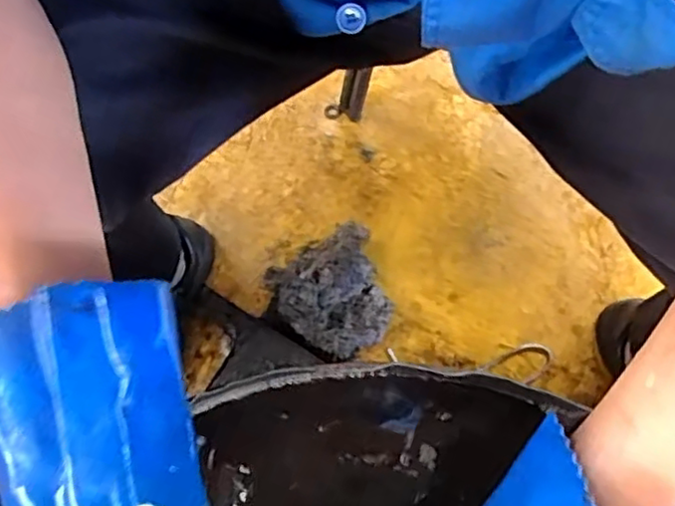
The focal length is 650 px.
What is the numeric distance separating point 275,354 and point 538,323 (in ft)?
1.10

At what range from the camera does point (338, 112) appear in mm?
923

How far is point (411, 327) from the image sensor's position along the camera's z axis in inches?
32.74

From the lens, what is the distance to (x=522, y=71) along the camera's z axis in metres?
0.45

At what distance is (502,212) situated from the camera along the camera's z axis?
0.87 m

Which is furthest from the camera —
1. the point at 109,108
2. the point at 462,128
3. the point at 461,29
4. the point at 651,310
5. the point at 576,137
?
the point at 462,128

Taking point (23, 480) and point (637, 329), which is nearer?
point (23, 480)

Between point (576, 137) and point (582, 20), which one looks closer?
point (582, 20)

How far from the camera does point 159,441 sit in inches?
10.48

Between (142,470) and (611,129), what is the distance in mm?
387

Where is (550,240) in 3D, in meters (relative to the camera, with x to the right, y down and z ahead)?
(0.282, -0.016, 0.863)

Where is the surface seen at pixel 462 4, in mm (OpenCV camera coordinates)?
(56, -111, 291)

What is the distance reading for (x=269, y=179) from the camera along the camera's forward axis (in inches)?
35.35

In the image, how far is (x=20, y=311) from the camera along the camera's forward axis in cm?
26.1

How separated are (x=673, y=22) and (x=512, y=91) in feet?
0.67

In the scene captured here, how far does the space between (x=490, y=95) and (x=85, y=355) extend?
319 mm

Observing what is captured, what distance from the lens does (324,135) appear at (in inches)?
35.93

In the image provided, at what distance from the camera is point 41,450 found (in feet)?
0.84

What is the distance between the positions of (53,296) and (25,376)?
35 millimetres

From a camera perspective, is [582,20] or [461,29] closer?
[582,20]

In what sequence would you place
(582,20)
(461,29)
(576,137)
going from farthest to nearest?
(576,137) → (461,29) → (582,20)

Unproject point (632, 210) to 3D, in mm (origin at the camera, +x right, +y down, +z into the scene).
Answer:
(203, -29, 448)
